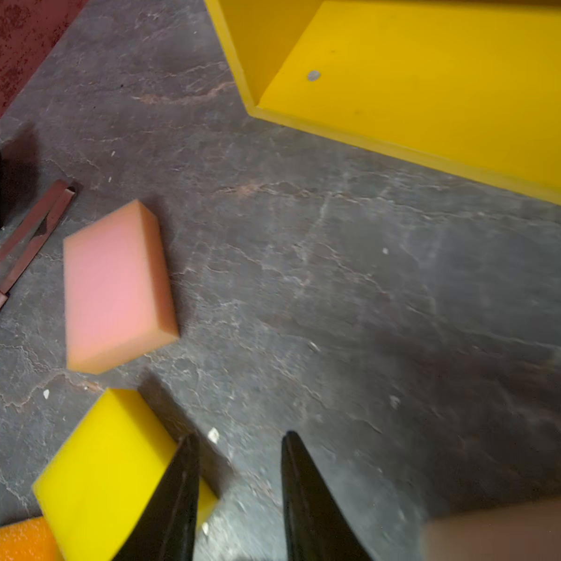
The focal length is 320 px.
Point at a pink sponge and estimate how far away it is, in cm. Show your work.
Pixel: (120, 308)
Opposite edges: (99, 220), (125, 362)
Size in the image = sqrt((125 - 99)^2 + (362 - 220)^2) = 144 px
Real size ≈ 10.3 cm
Depth = focal length * real size / size in the image = 320 * 10.3 / 144 = 22.9 cm
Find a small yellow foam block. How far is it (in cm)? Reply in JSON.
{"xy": [95, 485], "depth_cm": 17.5}
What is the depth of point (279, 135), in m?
0.25
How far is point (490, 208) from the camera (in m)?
0.18
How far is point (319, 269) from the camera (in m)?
0.20
